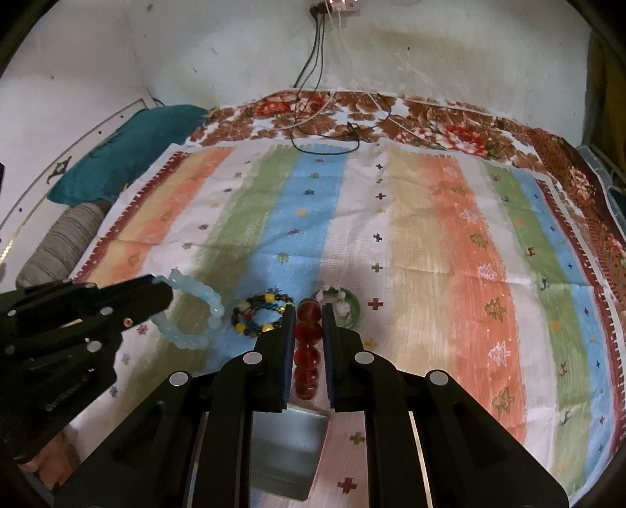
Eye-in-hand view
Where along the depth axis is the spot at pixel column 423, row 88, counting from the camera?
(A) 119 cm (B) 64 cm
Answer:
B
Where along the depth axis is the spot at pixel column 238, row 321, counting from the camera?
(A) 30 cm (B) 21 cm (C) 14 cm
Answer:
A
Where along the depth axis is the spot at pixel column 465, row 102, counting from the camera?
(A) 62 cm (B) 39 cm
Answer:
A
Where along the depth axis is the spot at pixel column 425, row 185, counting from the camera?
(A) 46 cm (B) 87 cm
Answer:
A
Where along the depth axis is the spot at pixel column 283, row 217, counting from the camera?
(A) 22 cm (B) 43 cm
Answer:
B
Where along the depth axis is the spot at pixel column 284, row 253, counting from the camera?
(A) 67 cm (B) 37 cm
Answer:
B
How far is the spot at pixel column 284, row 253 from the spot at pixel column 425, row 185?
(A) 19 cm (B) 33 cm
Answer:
B
